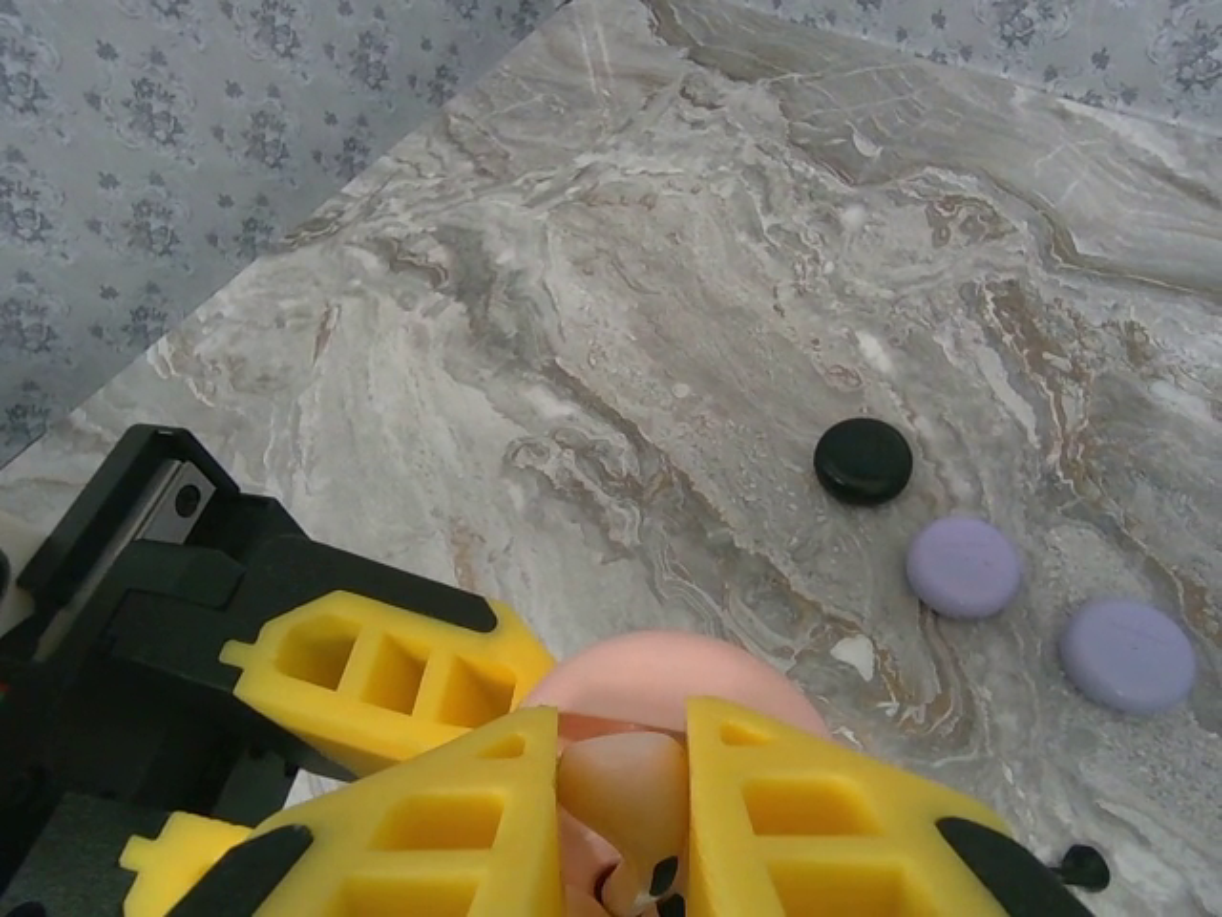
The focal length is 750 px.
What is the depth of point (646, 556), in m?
0.398
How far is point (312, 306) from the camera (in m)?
0.544
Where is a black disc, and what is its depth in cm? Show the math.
Pixel: (863, 457)
Edge pixels: (814, 462), (911, 462)
Apparent size = 911 - 814 = 97 px
Physical size: about 4.8 cm
Depth = focal length * physical size / apparent size = 750 * 4.8 / 97 = 37.1 cm
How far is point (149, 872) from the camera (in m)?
0.099
